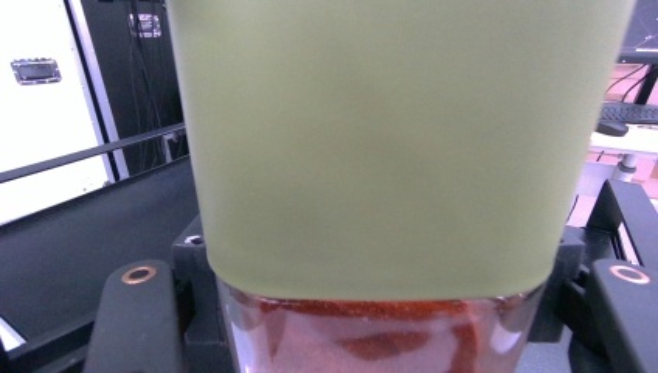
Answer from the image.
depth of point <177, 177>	27.8 cm
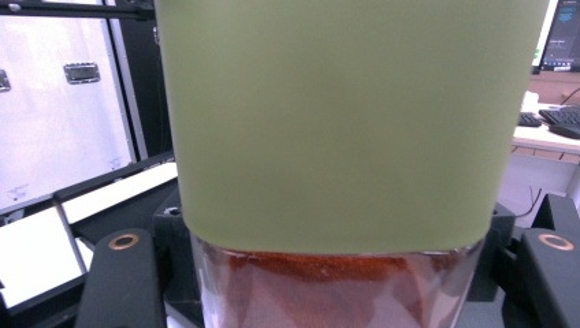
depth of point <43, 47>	144.1 cm
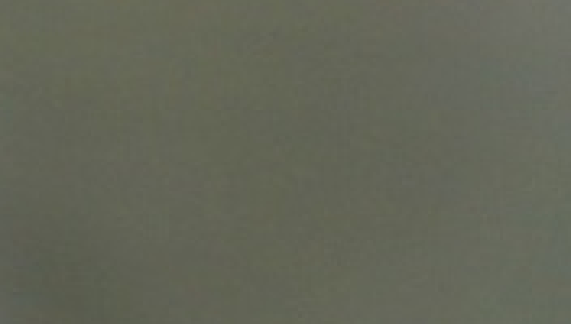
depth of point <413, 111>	3.6 cm
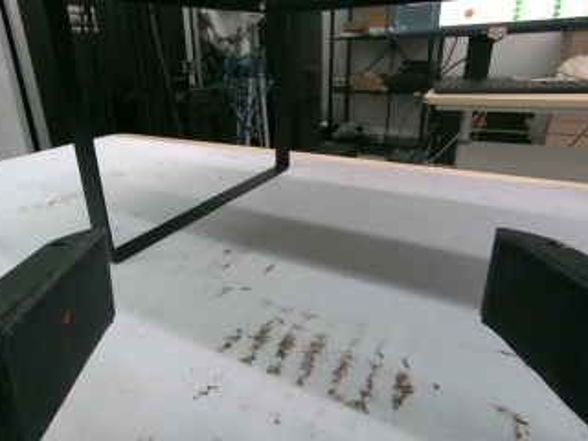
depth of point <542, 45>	237.1 cm
